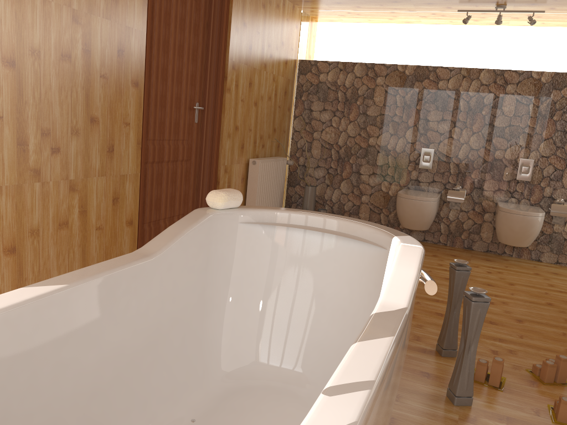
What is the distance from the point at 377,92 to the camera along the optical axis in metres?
4.90

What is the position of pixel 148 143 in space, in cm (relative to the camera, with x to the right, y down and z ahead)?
(-92, -47, 332)

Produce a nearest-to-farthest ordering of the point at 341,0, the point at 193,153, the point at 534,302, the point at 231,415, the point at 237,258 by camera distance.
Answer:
the point at 231,415 < the point at 237,258 < the point at 534,302 < the point at 193,153 < the point at 341,0

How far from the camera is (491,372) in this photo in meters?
2.15

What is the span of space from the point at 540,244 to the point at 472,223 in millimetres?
620

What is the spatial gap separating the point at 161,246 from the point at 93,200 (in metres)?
1.27

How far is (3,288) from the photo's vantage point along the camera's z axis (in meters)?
2.24

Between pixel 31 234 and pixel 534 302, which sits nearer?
pixel 31 234

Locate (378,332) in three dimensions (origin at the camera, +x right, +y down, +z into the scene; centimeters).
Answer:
(22, 28, 113)

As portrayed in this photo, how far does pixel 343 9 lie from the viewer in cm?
484

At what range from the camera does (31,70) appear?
2.21 meters

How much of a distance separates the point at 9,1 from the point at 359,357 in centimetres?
205

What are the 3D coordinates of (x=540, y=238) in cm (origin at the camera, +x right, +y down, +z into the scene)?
(238, 24, 453)

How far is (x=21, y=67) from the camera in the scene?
7.08ft

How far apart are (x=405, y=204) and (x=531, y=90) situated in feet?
4.97

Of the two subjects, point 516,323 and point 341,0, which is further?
point 341,0

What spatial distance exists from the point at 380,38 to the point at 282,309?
364 centimetres

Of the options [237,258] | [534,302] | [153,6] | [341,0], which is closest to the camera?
[237,258]

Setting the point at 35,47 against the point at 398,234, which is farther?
the point at 35,47

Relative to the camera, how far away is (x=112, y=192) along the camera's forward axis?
2831 millimetres

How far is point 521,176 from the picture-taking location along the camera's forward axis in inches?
178

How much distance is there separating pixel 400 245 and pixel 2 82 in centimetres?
177

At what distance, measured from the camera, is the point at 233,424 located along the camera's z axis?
64.5 inches
